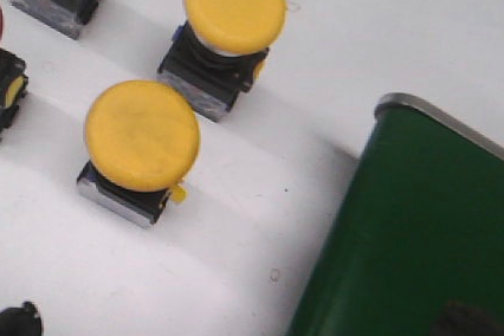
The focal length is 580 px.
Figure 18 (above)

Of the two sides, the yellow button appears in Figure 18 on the left.
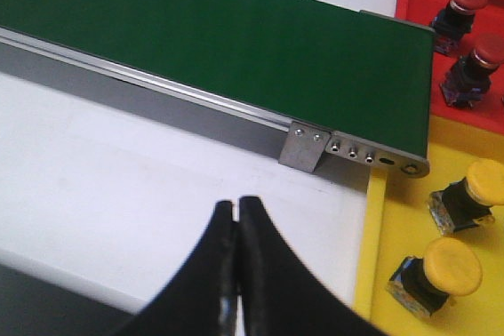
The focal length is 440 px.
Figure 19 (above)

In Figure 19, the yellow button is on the right.
